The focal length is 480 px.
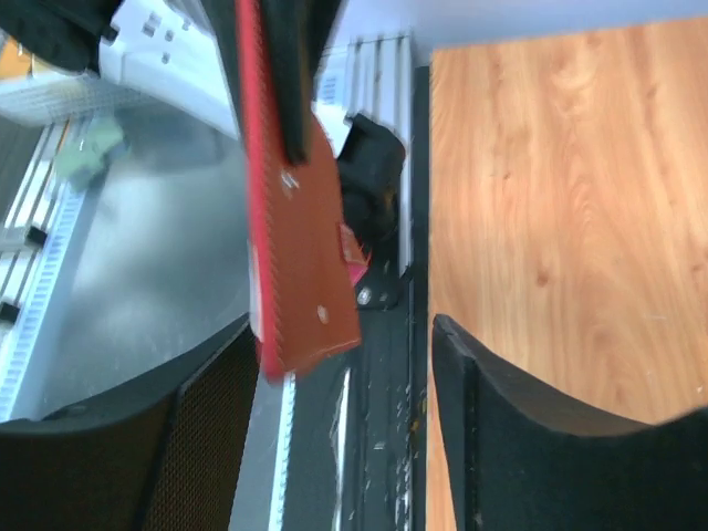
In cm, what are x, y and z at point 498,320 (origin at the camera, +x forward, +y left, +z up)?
(46.9, -14.4, -5.4)

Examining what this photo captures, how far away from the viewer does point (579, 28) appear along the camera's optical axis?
0.621m

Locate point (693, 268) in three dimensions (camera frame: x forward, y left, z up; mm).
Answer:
(444, -325, -3)

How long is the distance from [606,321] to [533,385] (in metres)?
0.411

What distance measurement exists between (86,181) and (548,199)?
621 mm

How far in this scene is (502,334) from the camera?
0.462 meters

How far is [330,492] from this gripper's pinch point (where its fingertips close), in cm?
34.5

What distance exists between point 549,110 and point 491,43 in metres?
0.139

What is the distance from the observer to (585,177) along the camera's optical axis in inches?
20.16

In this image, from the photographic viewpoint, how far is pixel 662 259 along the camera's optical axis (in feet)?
1.493

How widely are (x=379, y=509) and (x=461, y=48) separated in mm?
569

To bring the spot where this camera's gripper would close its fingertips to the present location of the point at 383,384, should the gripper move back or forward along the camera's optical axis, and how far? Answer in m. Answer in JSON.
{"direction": "forward", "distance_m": 0.320}

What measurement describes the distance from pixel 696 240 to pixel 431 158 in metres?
0.288

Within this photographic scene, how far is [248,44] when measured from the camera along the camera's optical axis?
0.119 m

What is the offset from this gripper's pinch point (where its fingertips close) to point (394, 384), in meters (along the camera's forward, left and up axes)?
(0.318, -0.042, -0.098)

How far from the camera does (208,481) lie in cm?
10.4

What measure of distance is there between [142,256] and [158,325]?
0.105m

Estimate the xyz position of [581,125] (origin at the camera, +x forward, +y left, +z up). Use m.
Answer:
(0.541, -0.264, 0.162)

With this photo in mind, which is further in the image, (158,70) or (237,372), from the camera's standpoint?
(158,70)

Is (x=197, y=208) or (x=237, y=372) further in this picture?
(x=197, y=208)

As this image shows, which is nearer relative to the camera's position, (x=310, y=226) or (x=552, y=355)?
(x=310, y=226)

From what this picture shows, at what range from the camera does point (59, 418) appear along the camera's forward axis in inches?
2.79

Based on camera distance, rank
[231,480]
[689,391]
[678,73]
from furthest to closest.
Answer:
[678,73] > [689,391] > [231,480]

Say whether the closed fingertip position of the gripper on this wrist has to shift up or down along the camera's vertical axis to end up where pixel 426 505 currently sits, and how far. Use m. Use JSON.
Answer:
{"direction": "down", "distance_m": 0.192}

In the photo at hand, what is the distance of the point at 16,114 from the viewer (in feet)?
2.438

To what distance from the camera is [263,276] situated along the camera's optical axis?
104 mm

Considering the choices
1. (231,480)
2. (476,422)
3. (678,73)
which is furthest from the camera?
(678,73)
